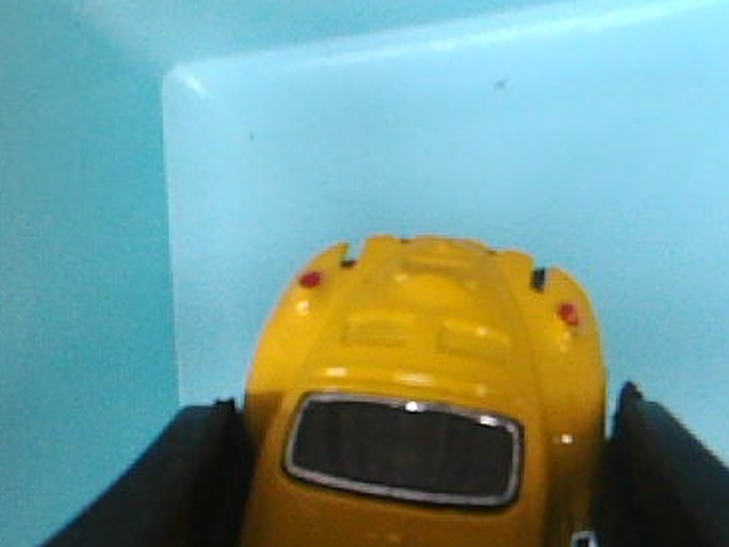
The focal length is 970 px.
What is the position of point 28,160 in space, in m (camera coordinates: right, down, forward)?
(-0.086, -0.029, 0.256)

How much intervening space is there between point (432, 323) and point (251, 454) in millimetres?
26

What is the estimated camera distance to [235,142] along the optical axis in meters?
0.336

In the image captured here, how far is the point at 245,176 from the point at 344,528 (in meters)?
0.241

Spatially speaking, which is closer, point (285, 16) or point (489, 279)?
point (489, 279)

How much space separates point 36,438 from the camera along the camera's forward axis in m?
0.242

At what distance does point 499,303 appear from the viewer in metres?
0.117

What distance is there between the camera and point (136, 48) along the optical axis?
32.1 cm

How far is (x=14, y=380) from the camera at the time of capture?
0.777 feet

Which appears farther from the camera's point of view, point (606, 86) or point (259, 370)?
point (606, 86)

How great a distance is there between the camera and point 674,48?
1.030 ft

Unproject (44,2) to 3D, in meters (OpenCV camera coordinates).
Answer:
(-0.088, -0.075, 0.275)

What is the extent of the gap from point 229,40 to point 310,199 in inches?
2.37

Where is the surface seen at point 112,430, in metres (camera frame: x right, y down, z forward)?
(-0.070, 0.044, 0.279)

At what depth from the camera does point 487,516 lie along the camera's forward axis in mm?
101

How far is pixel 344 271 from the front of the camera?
4.85 inches

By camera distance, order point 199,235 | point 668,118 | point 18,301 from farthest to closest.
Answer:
point 199,235
point 668,118
point 18,301

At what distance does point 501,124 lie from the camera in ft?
1.051

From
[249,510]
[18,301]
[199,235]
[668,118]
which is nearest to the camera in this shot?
[249,510]

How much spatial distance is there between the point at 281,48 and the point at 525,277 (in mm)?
235

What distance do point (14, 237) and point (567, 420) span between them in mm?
173

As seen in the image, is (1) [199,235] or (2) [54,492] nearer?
(2) [54,492]
